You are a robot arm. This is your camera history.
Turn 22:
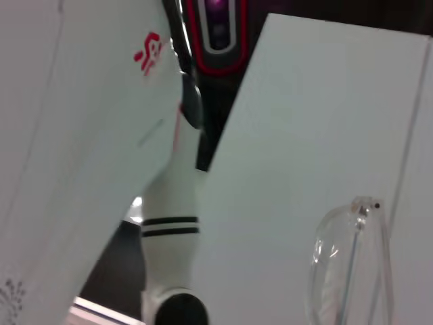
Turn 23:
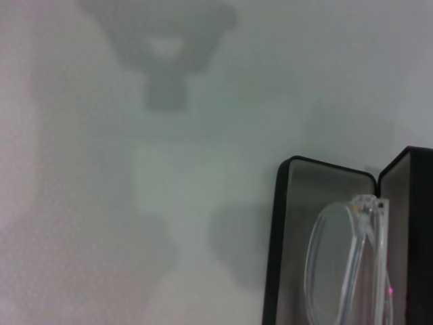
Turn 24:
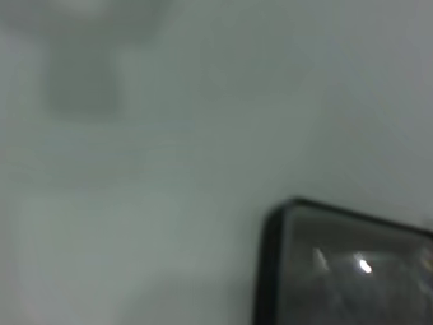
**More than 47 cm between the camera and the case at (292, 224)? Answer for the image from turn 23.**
nope

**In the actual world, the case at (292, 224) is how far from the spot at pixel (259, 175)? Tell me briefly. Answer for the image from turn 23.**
distance from the case at (292, 224) to the spot at pixel (259, 175) is roughly 4.0 cm

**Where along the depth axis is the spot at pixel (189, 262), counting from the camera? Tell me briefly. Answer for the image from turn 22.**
The z-distance from the camera to the spot at pixel (189, 262) is 45.8 cm.

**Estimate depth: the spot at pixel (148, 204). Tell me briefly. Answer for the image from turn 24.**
The spot at pixel (148, 204) sits 26.8 cm from the camera.

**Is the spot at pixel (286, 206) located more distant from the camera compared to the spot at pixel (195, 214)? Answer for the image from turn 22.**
yep

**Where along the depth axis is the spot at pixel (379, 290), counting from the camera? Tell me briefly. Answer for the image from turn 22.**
From the lens, the spot at pixel (379, 290) is about 76.6 cm away.

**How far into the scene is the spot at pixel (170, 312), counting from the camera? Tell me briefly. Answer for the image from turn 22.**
The spot at pixel (170, 312) has a depth from the camera of 40.3 cm.

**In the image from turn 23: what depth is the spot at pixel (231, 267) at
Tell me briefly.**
Seen from the camera, the spot at pixel (231, 267) lies at a depth of 26.2 cm.

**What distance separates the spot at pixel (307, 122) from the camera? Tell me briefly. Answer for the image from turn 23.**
Measured from the camera, the spot at pixel (307, 122) is 30.6 cm away.

